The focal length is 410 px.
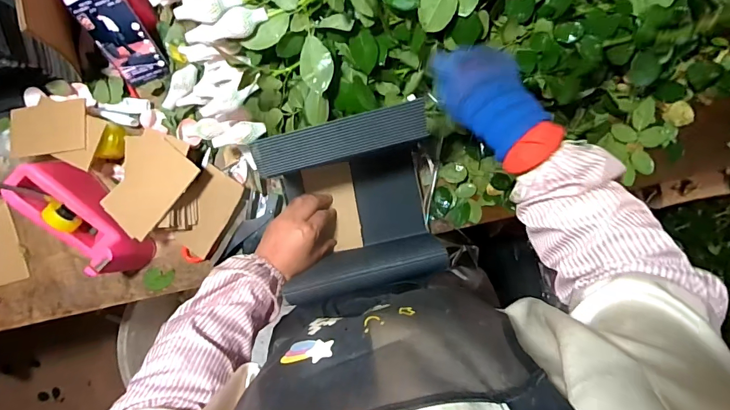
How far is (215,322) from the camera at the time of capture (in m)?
0.480

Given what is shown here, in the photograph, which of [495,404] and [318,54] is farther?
[318,54]

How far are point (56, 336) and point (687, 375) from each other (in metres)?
1.892

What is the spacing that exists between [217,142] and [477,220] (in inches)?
16.92

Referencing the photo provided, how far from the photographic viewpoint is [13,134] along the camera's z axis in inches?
24.77

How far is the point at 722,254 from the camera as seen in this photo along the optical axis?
1092mm

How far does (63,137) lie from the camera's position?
65.7 cm

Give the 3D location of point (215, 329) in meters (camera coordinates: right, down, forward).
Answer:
(-0.175, 0.146, 0.478)

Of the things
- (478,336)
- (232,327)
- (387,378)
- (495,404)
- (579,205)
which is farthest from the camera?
(232,327)

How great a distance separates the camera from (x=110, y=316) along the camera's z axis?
160.9 cm

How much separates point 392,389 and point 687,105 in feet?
2.276

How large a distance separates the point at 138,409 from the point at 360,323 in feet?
0.810

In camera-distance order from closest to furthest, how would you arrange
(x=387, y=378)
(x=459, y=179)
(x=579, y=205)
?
(x=387, y=378) < (x=579, y=205) < (x=459, y=179)

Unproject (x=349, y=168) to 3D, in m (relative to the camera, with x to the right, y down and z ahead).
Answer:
(-0.025, -0.059, 0.658)

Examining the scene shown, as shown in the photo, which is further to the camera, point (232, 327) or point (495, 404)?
point (232, 327)

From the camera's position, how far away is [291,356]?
0.349 m

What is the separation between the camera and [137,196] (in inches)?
24.24

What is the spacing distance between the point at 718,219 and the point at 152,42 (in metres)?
1.386

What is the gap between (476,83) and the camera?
457 millimetres

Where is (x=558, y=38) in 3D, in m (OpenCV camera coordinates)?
(0.260, -0.226, 0.566)

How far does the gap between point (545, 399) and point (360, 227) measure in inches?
17.11

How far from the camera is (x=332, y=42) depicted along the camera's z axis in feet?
1.738

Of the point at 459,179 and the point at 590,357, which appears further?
the point at 459,179
